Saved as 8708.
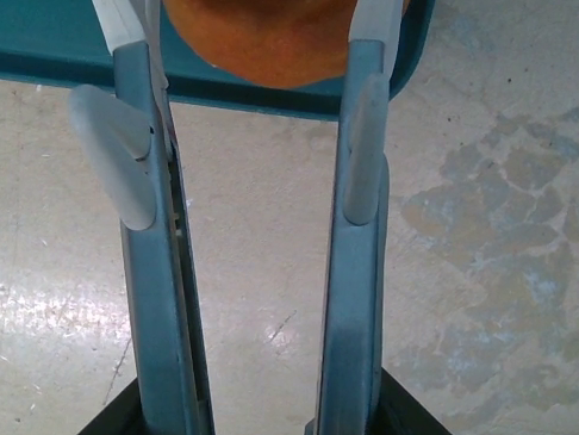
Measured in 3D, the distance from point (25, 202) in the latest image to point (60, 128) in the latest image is 3.6 cm.
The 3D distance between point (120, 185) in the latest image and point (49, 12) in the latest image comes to 14.5 cm.
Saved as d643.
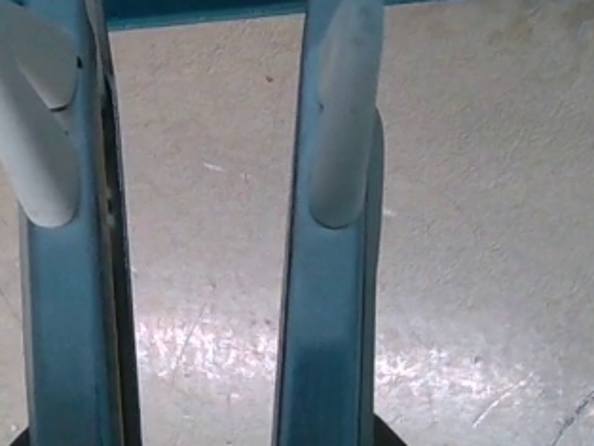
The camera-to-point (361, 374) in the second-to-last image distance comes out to 7.4 cm.
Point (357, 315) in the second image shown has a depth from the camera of 7.6 cm.
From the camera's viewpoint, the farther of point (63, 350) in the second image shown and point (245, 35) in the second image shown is point (245, 35) in the second image shown.
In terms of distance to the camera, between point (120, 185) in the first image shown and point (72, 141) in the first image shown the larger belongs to point (72, 141) in the first image shown.
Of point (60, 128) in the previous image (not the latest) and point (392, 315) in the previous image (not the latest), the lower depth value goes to point (60, 128) in the previous image (not the latest).
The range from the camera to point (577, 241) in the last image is 17.4 cm.
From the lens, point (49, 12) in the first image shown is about 17.4 cm away.
